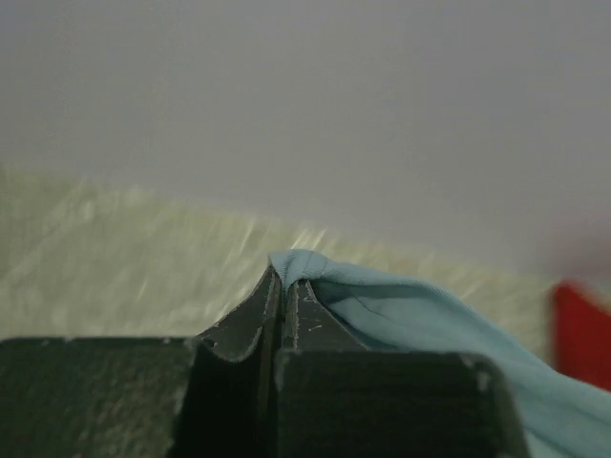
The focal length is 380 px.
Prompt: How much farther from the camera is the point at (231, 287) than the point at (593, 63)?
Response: Roughly 142 millimeters farther from the camera.

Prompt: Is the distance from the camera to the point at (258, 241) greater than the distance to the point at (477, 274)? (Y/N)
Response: N.

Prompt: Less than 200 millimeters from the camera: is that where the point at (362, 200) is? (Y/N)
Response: N.

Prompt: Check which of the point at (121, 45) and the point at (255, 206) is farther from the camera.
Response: the point at (255, 206)

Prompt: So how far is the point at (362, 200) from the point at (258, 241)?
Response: I get 153 millimeters.

